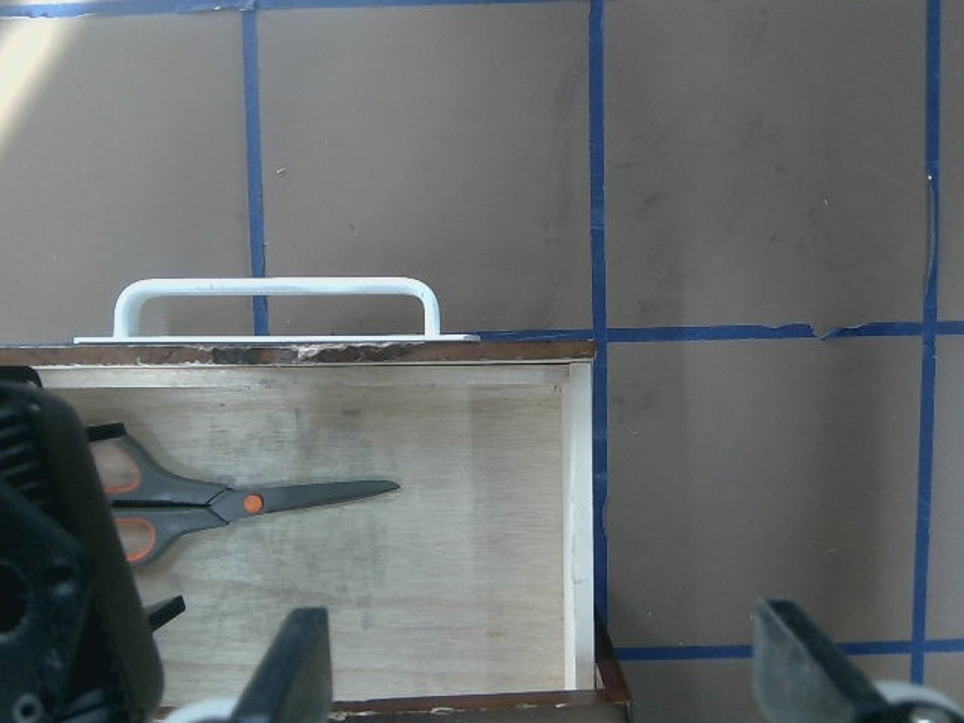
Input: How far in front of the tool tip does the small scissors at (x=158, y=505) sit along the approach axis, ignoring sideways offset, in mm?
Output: Approx. 213 mm.
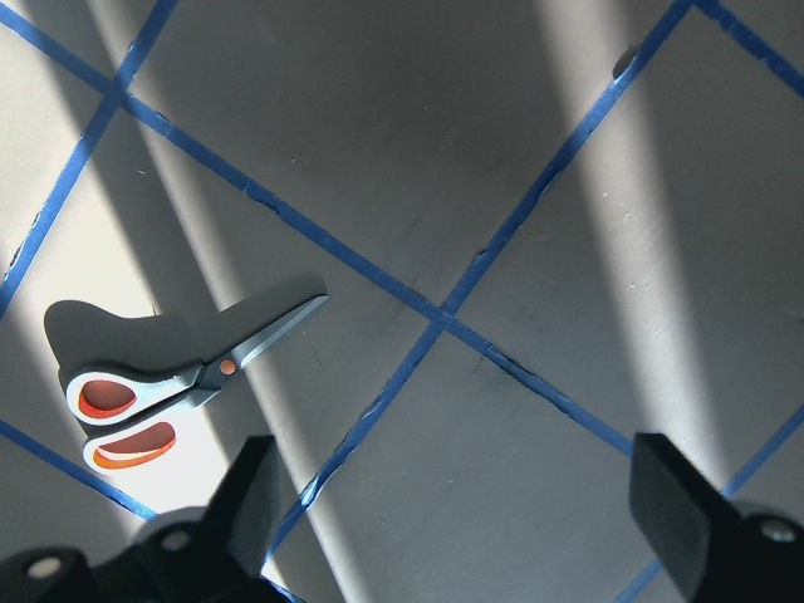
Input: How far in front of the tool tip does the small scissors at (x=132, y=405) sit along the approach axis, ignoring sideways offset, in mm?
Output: Approx. 207 mm.
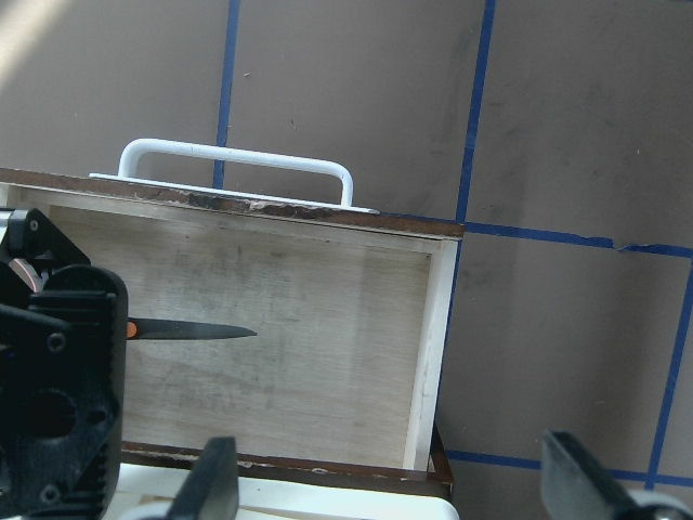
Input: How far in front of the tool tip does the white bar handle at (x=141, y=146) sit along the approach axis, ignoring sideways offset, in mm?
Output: Approx. 201 mm.
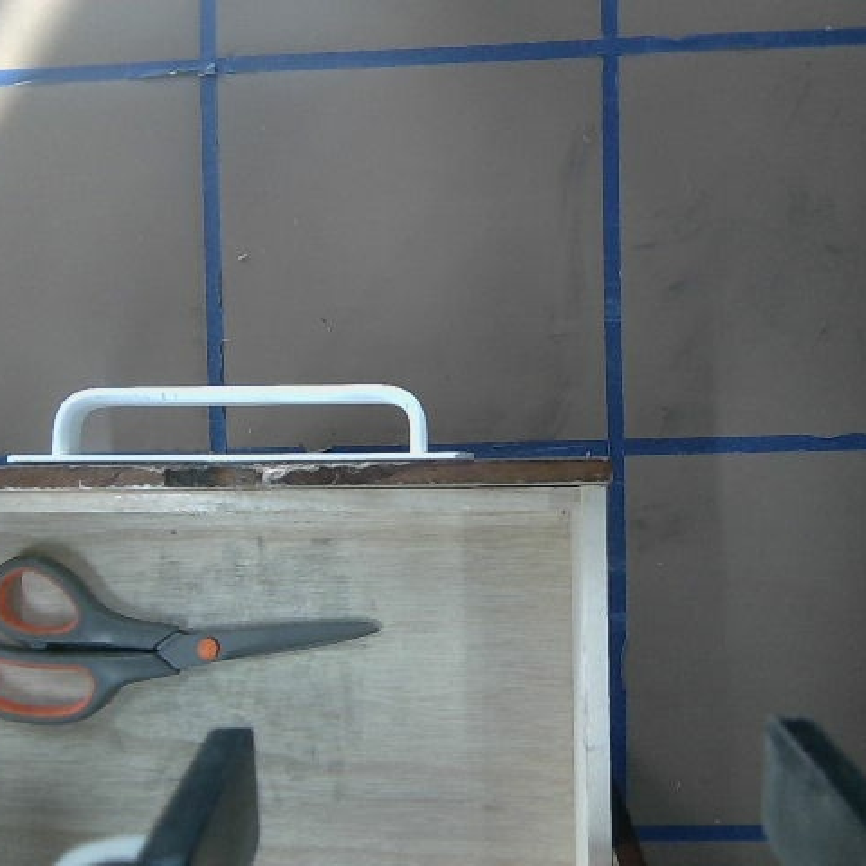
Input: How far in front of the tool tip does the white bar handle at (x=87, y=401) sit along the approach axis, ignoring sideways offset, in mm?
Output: Approx. 211 mm.
